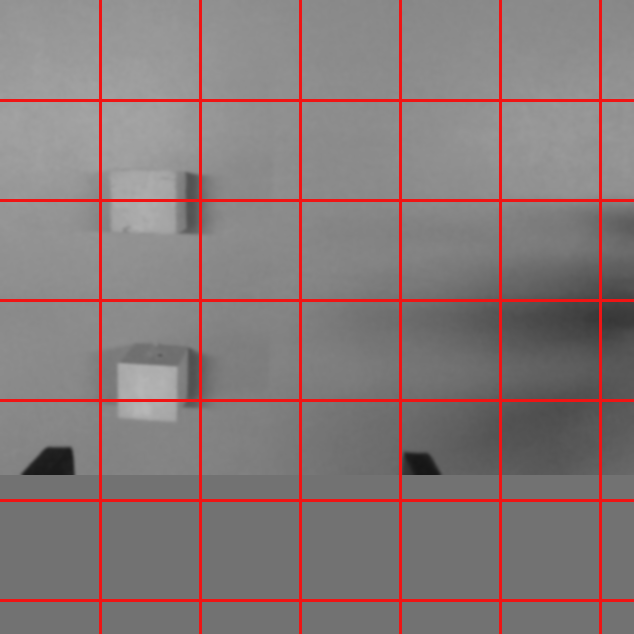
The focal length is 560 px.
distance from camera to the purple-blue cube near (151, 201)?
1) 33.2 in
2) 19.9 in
2)
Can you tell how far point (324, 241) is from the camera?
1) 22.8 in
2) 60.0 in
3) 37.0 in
1)
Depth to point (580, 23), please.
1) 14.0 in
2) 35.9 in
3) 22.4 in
3)
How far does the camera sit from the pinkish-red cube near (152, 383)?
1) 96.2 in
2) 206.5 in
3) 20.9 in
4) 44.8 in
3)
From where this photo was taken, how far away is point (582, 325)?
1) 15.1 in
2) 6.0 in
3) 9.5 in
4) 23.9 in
4)
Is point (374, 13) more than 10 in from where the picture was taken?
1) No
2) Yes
2)
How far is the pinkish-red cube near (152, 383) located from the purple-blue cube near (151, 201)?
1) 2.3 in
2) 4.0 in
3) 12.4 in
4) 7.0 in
4)
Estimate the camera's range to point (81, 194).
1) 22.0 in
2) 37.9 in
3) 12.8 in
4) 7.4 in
1)
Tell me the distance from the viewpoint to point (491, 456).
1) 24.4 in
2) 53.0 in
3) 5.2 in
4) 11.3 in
1)
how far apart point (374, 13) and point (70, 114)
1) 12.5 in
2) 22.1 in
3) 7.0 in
1)
